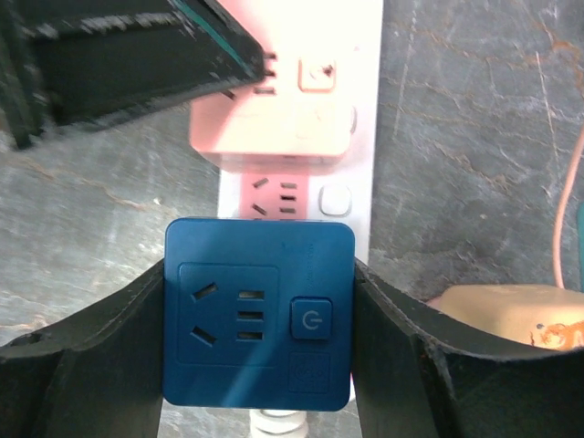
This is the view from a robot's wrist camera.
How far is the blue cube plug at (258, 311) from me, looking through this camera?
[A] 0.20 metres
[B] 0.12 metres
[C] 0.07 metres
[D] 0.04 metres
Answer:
[B] 0.12 metres
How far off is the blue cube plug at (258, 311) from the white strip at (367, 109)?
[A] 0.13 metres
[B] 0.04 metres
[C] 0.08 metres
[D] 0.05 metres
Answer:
[A] 0.13 metres
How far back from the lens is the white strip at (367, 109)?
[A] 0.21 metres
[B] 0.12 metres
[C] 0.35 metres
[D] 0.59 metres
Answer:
[A] 0.21 metres
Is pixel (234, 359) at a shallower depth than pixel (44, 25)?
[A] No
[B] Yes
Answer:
[A] No
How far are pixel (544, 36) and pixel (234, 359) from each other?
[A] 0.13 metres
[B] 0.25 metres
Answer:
[B] 0.25 metres
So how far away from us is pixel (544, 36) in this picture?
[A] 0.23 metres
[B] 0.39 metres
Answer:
[A] 0.23 metres
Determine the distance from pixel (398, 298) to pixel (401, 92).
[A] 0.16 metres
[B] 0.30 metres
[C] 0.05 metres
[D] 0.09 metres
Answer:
[A] 0.16 metres
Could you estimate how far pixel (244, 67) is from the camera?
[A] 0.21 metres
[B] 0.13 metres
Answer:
[B] 0.13 metres
